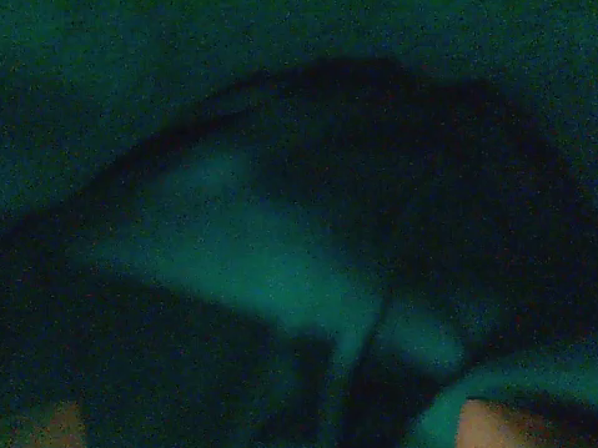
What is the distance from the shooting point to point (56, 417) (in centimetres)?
7.9

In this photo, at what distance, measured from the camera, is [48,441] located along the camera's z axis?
75mm

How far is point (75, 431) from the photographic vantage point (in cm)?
8.6

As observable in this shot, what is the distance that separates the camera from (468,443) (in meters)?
0.090

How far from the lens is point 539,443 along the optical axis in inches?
2.89
